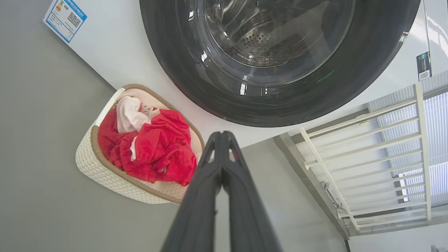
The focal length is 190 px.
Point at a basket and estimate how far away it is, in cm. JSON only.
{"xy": [146, 194], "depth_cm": 42.8}
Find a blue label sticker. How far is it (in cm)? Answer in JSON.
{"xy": [66, 18], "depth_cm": 48.6}
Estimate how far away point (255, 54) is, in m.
0.483
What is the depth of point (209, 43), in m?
0.470
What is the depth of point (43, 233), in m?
0.316
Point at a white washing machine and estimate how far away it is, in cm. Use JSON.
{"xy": [267, 47], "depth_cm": 46.8}
